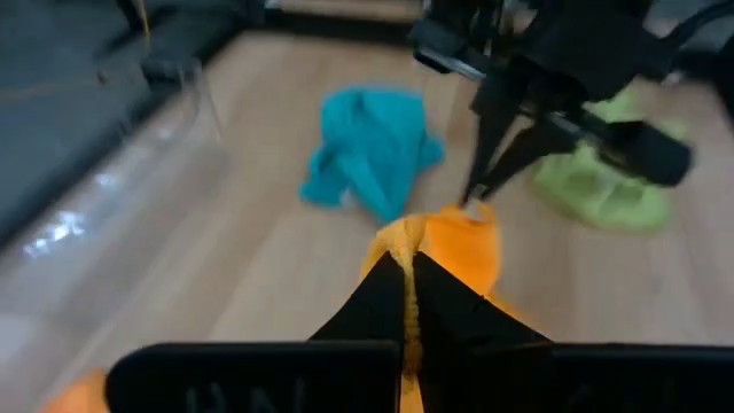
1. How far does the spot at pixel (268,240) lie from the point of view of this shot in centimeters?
36.0
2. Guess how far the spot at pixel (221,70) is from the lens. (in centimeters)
57.5
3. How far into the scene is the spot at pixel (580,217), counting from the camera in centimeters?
36.3
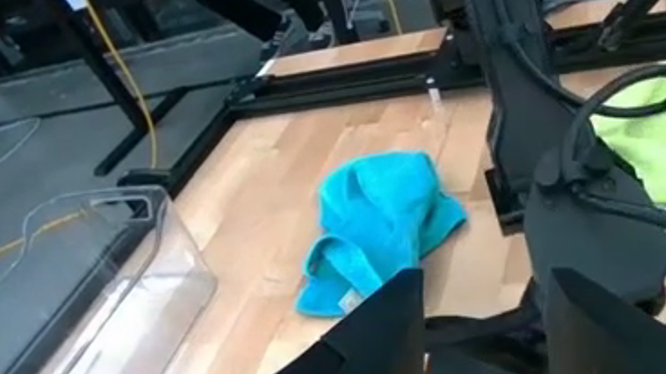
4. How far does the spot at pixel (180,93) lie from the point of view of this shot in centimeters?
374.8
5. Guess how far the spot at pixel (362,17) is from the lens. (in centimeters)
287.3
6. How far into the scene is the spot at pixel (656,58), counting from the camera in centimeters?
59.8
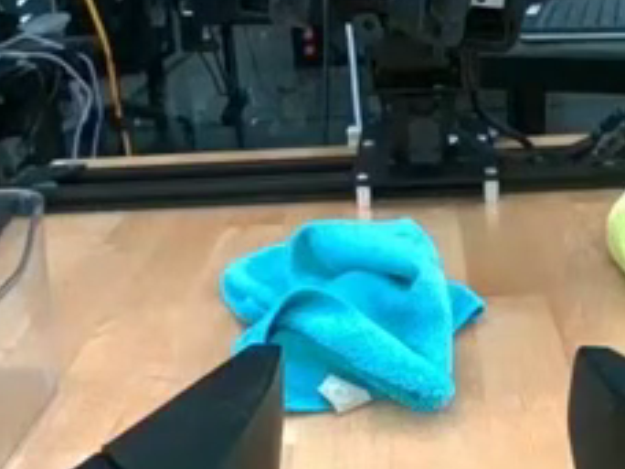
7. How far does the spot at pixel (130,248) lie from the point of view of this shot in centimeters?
71.1
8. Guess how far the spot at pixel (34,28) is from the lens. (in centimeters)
256.7
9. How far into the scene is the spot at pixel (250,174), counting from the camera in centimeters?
84.7
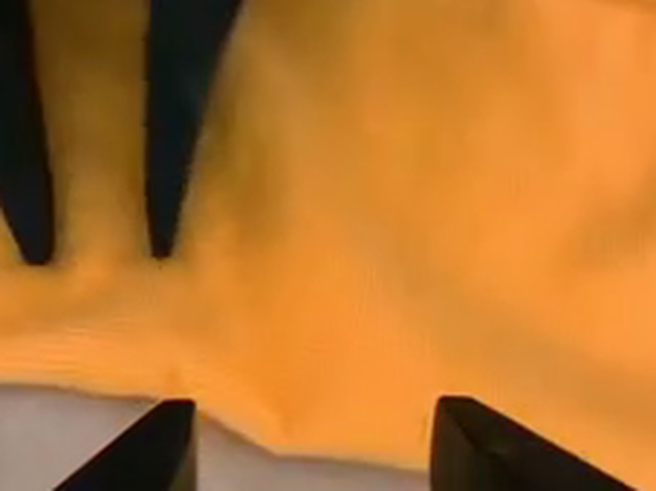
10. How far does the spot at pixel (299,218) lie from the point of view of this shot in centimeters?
22.5
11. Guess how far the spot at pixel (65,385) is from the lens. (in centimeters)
20.4
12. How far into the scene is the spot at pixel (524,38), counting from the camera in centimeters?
25.3
